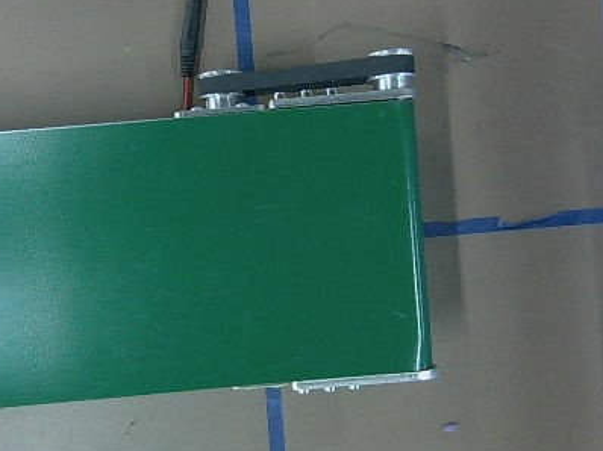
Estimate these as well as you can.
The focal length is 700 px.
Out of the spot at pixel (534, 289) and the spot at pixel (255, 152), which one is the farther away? spot at pixel (534, 289)
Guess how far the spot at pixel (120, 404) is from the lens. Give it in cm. 44.8
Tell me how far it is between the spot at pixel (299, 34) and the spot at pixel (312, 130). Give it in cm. 9.4
